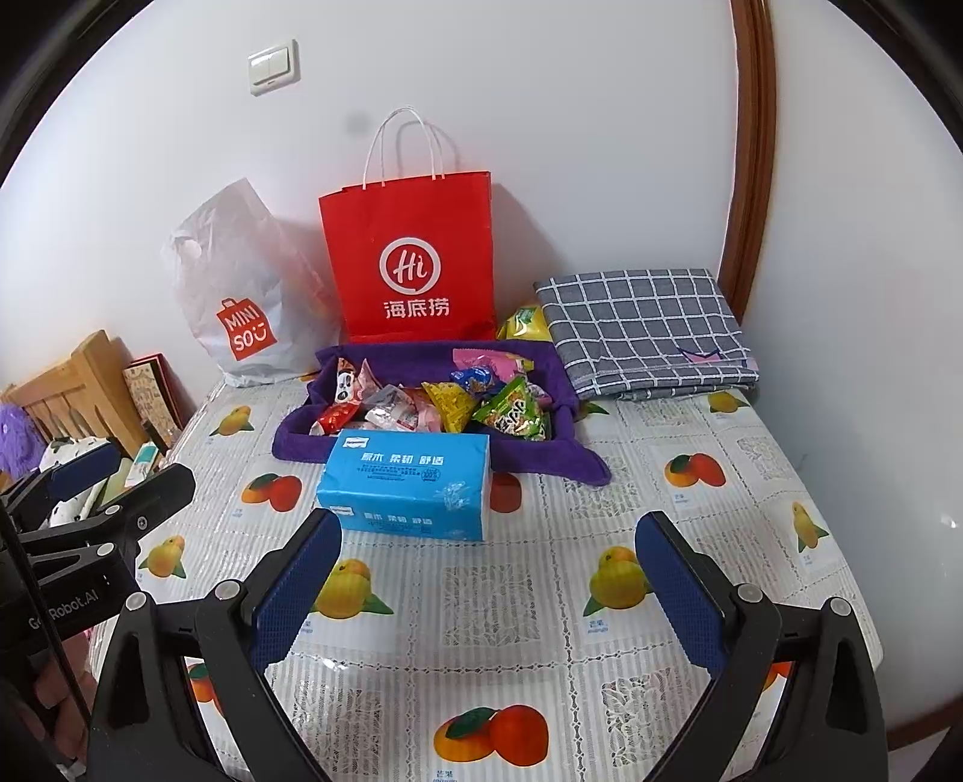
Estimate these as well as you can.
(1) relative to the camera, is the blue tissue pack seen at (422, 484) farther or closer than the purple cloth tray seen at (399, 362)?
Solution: Closer
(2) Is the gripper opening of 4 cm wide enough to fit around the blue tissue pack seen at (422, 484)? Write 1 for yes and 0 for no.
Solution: 0
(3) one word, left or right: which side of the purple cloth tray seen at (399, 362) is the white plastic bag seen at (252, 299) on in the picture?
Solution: Left
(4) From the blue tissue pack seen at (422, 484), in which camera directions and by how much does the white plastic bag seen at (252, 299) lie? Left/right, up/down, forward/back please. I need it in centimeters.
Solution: 27.9 cm to the left, 22.0 cm up, 12.2 cm forward
